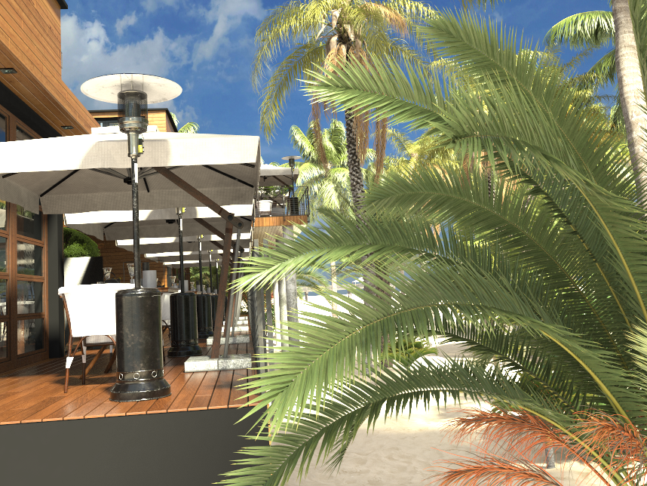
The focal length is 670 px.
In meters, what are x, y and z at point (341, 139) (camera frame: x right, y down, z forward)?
(1.43, -8.04, 51.58)

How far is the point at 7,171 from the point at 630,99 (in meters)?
9.26

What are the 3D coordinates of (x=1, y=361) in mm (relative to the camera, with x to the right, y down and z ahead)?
(-3333, 1219, 6881)

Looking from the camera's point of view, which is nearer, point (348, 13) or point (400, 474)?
point (400, 474)

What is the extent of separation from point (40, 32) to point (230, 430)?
6.34m

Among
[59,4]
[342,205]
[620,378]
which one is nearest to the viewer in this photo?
[620,378]

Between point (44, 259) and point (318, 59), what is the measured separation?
1442cm

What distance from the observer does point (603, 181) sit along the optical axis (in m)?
4.15

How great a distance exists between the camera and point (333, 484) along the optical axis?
8.90m

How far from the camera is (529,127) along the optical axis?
2684mm

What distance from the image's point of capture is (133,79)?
15.0ft

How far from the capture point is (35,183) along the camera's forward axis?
677 centimetres

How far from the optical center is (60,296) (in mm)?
5585

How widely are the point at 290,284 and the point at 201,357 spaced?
16605 millimetres

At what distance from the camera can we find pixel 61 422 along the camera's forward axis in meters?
3.84

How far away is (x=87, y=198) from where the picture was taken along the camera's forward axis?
7.34 meters

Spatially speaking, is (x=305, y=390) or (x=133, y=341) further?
(x=133, y=341)

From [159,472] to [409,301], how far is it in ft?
6.28

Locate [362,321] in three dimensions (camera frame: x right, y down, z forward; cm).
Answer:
(16, 33, 286)

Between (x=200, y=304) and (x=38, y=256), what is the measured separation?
10.8ft

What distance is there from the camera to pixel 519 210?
4.64 m

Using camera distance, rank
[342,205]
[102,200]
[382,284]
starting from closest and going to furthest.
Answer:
1. [382,284]
2. [102,200]
3. [342,205]

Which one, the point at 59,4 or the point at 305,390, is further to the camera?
the point at 59,4
